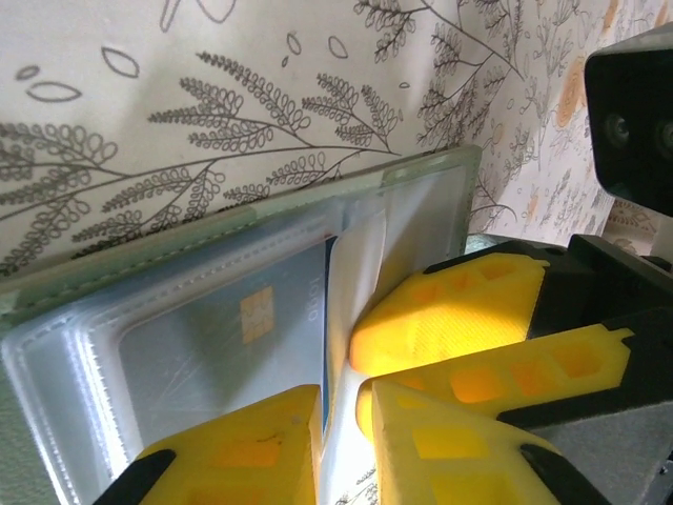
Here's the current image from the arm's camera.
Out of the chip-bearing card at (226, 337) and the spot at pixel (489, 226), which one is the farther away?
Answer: spot at pixel (489, 226)
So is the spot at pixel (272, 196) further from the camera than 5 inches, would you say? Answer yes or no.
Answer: no
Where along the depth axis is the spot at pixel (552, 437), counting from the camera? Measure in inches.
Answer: 3.1
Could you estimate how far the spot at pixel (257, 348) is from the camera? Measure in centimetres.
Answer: 8.7
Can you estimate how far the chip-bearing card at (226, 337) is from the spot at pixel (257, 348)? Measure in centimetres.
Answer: 1.0
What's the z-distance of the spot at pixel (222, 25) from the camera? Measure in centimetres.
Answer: 7.0
